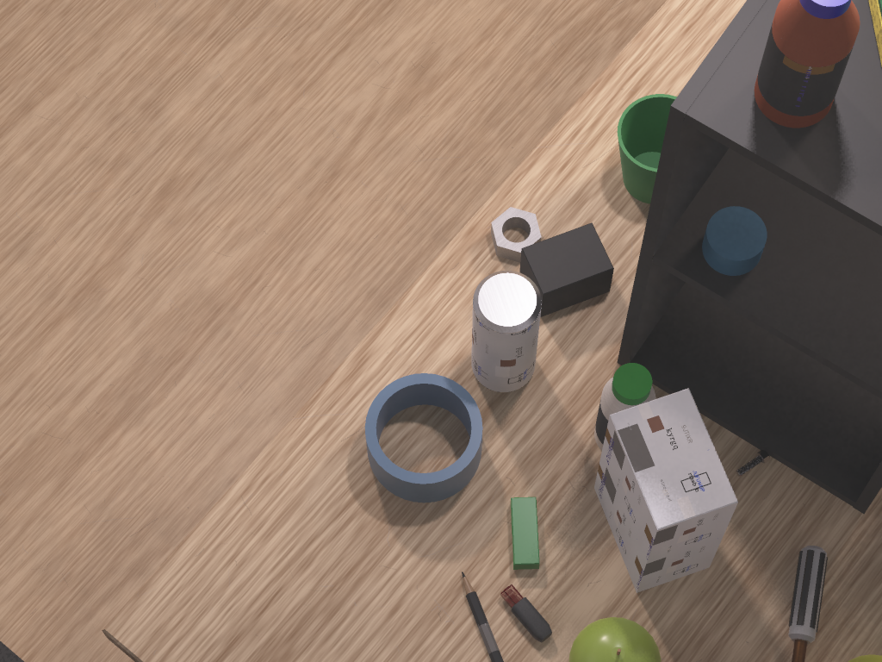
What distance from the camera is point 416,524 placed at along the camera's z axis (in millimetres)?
1549

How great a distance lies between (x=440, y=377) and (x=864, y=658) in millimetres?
395

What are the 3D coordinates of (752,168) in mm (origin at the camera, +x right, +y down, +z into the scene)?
(231, -120, 1425)

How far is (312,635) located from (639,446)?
315 millimetres

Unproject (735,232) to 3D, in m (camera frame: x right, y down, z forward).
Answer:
(0.211, -0.071, 1.376)

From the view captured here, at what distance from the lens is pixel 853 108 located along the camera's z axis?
3.956 feet

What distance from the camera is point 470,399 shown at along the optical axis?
1.539 m

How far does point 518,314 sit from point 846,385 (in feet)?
0.984

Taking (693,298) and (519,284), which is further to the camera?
(693,298)

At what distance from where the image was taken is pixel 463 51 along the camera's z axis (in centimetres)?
266.5

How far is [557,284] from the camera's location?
1578mm

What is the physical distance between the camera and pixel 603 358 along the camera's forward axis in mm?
1604

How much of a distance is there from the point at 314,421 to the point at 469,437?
129 mm

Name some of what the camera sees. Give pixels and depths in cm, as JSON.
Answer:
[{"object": "box", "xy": [663, 490], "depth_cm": 138.0}, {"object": "block", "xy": [568, 268], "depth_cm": 158.4}]

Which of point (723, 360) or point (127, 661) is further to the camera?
point (127, 661)

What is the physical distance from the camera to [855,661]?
145.5cm

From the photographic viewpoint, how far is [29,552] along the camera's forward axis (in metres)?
2.387
